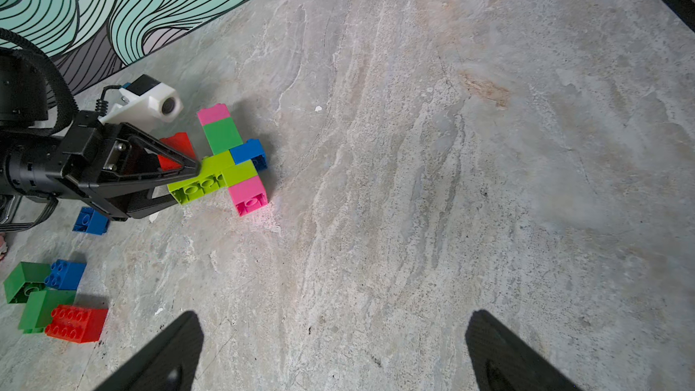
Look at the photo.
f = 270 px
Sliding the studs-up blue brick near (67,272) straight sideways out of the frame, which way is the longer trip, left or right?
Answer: right
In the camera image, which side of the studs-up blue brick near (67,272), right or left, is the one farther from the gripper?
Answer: left
